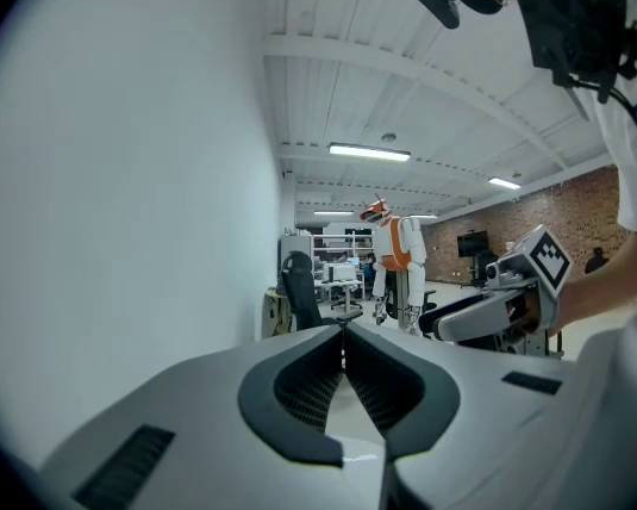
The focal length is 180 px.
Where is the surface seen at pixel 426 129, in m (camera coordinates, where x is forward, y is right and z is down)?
(1.944, 1.545, -1.822)

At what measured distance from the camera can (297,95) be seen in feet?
5.319

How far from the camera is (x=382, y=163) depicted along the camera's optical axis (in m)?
2.900

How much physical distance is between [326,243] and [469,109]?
410.9 cm

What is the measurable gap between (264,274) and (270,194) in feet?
3.482

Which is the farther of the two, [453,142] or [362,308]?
[362,308]

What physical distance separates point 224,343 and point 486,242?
553.9 centimetres

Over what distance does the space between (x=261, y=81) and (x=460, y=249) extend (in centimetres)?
554.2

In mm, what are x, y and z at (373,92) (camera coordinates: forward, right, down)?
(1483, 569, -1825)

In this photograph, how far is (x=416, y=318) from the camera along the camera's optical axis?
1.084 meters

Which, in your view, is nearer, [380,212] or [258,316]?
[380,212]

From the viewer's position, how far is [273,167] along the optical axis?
232.5cm

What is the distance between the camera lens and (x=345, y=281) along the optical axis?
247.7cm

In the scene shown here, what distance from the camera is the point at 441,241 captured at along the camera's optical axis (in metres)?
4.669

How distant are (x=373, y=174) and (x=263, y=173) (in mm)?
2655

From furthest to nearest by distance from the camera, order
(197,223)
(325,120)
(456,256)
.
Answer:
(456,256) → (325,120) → (197,223)

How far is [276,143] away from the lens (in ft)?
7.840

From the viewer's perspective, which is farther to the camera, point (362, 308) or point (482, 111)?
point (362, 308)

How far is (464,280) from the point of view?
4080 mm

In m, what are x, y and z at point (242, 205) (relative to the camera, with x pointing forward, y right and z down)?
(1.242, -0.559, -0.348)

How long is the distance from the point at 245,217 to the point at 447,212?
17.328 ft

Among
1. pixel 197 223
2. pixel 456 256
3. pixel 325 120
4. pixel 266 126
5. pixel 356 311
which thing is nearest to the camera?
pixel 197 223

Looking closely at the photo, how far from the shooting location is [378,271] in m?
1.552
